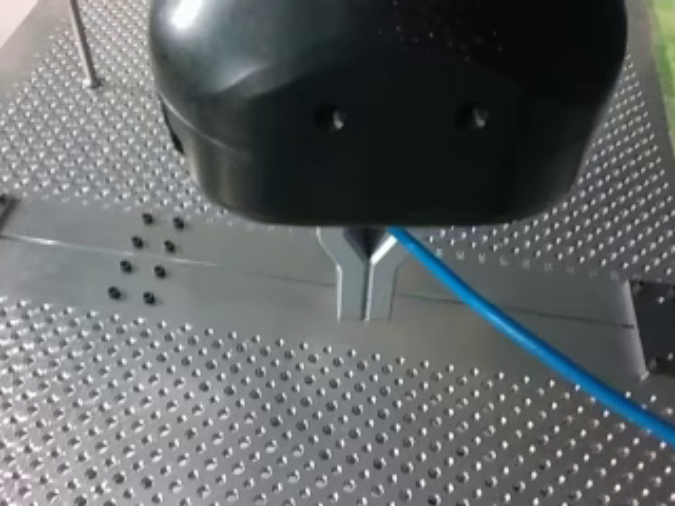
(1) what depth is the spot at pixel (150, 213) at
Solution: Approximately 60.7 centimeters.
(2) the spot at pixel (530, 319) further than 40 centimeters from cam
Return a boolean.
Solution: True
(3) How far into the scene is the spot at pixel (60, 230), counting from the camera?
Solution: Approximately 58.7 centimeters.
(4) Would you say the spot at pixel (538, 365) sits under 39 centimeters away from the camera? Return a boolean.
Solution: False
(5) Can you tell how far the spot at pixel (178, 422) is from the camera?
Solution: The camera is 47.5 centimeters from the spot at pixel (178, 422).
